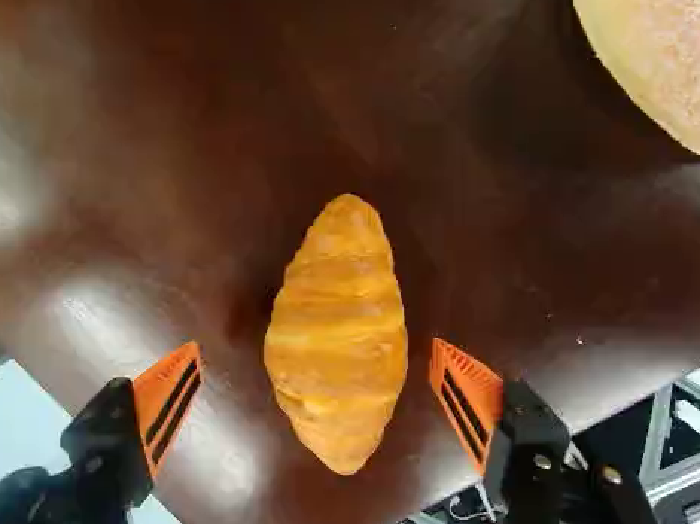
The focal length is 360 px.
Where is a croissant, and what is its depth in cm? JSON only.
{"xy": [335, 341], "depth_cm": 14.9}
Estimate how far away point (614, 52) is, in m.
0.129
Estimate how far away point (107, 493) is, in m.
0.104
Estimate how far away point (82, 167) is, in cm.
17.8
